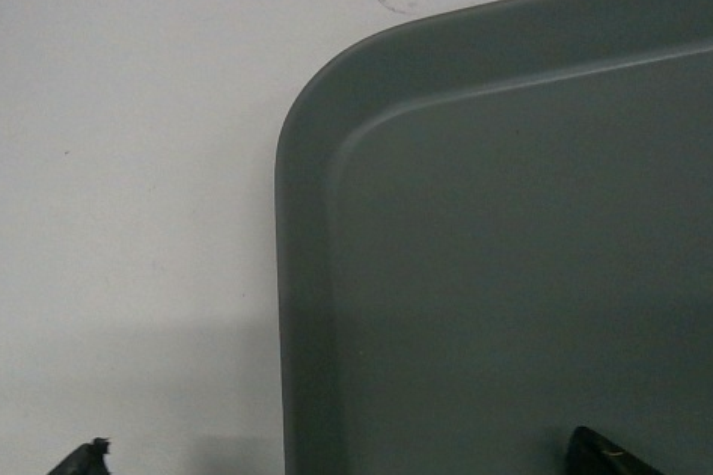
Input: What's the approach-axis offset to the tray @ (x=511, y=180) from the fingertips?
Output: around 5.1 centimetres
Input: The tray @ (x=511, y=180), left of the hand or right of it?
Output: right
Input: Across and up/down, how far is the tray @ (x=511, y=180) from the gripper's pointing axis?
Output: right 4.1 centimetres / up 3.1 centimetres
